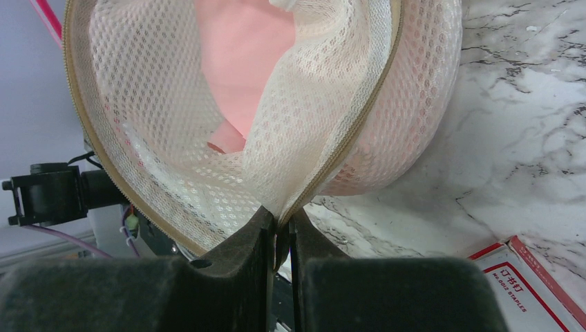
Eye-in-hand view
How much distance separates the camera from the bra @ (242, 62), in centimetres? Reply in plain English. The estimated depth of the bra @ (242, 62) from the camera is 18.0 centimetres.
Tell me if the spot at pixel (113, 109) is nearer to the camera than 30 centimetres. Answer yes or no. Yes.
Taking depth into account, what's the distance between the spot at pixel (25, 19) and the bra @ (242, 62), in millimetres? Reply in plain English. A string stretched from the spot at pixel (25, 19) to the bra @ (242, 62) would measure 662 millimetres.
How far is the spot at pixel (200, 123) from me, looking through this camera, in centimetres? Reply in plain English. The camera is separated from the spot at pixel (200, 123) by 18.1 centimetres.
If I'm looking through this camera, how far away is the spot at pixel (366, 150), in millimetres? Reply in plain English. Measured from the camera, the spot at pixel (366, 150) is 131 millimetres away.
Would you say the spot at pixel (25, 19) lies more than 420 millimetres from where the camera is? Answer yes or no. Yes.
